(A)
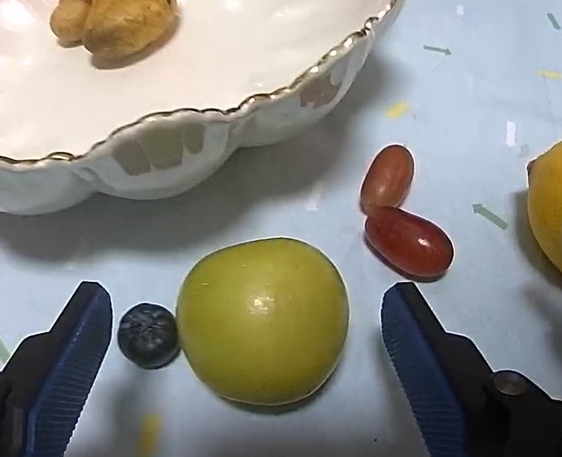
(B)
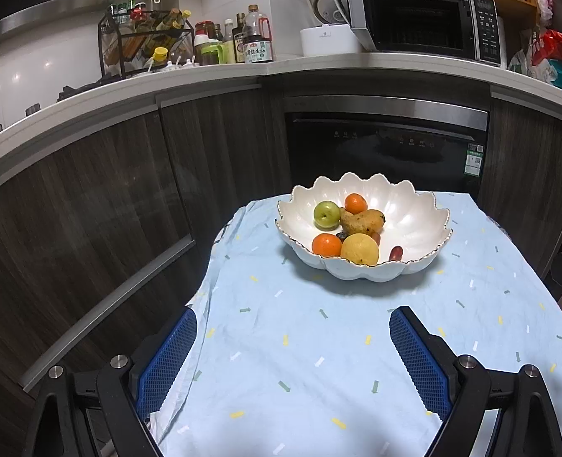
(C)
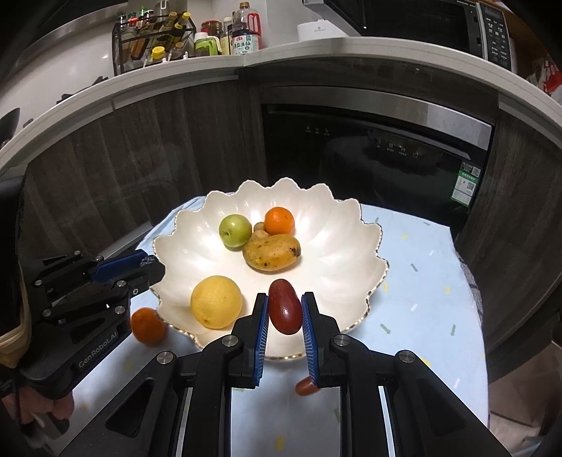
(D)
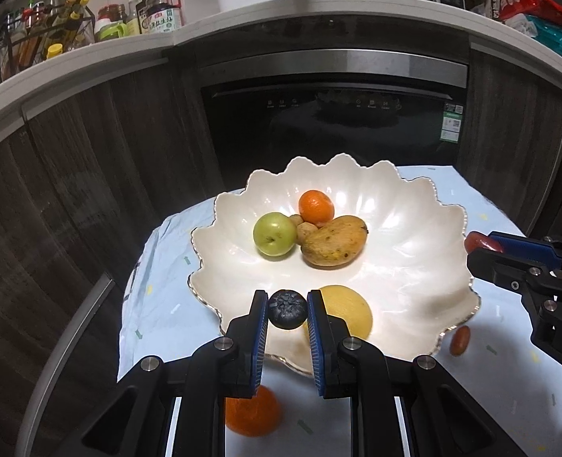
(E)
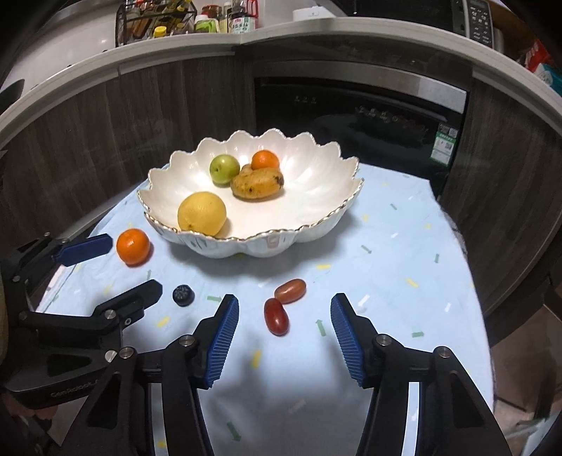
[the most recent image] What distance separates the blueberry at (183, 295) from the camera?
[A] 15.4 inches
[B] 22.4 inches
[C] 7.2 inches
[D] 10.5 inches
C
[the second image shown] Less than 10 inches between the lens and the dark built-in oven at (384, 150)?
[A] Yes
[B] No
B
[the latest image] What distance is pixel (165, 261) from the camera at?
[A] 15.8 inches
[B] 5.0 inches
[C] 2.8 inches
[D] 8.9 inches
D
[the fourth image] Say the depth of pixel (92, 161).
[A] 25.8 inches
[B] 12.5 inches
B
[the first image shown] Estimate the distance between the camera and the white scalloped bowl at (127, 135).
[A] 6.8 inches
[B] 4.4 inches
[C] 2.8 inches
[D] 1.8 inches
B
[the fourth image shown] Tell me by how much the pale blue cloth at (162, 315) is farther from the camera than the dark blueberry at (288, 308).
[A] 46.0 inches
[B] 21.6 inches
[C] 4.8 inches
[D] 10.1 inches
C
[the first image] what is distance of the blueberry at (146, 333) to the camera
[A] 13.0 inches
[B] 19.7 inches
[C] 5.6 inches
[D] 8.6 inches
C
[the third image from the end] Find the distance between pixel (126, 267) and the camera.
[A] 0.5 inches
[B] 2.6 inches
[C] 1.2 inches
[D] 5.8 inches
D
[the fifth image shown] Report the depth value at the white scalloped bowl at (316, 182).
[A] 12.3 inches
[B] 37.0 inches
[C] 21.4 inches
A
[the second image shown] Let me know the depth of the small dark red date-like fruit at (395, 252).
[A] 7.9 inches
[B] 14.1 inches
B
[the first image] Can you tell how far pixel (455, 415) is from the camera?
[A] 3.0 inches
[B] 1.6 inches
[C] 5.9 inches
A
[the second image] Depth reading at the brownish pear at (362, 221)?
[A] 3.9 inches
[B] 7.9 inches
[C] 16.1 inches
C
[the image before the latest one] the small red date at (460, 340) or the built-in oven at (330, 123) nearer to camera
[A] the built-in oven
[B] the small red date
B
